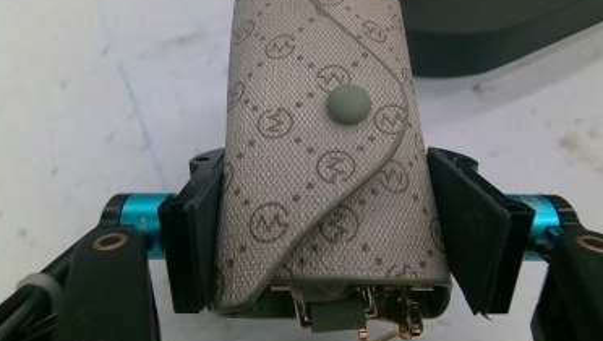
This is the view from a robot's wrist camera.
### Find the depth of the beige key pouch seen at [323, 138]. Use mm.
83

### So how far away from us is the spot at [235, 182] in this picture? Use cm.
8.3

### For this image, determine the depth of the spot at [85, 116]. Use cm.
18.4

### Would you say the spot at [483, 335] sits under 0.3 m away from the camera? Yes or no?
Yes.

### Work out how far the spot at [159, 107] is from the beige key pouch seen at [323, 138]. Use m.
0.134

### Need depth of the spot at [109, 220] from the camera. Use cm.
8.0

